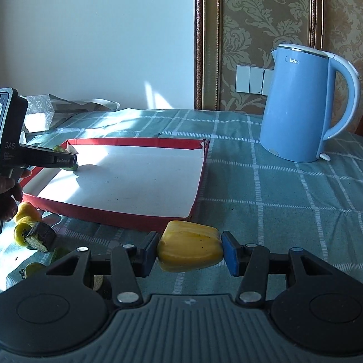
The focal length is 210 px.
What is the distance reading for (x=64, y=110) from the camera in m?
0.59

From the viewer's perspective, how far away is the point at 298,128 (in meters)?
0.35

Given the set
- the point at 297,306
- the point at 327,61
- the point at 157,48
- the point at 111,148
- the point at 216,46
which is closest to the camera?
the point at 297,306

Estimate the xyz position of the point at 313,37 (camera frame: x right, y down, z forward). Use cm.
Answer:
(40.3, -45.5, 43.7)

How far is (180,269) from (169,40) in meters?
0.73

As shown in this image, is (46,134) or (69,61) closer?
(46,134)

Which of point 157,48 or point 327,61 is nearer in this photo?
point 327,61

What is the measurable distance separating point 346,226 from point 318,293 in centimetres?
27.5

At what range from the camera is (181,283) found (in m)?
0.20

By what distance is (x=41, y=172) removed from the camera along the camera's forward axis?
350 mm

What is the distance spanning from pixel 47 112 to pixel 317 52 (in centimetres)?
72.3

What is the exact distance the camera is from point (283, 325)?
40 mm

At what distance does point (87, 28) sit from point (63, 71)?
23.1 cm

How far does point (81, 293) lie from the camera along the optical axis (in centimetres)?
5.3

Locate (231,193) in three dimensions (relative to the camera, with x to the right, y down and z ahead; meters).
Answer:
(0.076, 0.018, 0.311)

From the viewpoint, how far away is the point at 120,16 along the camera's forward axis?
57.4cm

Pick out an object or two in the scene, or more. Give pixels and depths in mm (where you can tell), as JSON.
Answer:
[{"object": "blue kettle", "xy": [297, 106], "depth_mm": 333}, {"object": "yellow fruit", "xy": [189, 246], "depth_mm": 120}, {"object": "green fruit", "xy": [58, 149]}]

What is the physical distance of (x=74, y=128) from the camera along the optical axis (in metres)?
0.55
